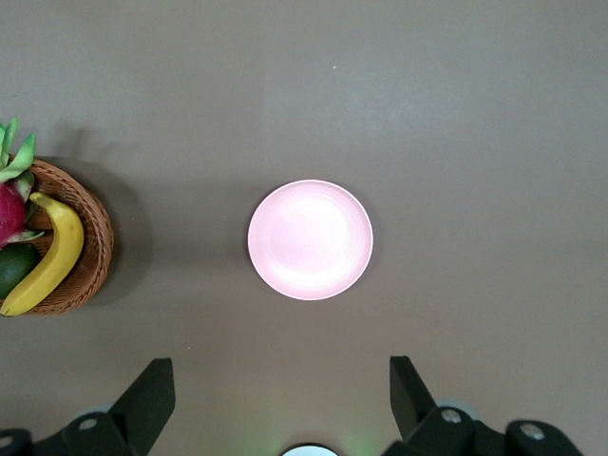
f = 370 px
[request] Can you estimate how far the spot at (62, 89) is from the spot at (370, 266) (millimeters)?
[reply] Approximately 548 mm.
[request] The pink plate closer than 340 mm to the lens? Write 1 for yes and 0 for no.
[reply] 0
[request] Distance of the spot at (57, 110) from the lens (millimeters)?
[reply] It's about 555 mm away.
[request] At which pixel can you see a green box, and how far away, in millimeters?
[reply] I don't see any green box in this image.
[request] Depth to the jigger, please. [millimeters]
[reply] I can't tell, because I don't see any jigger.
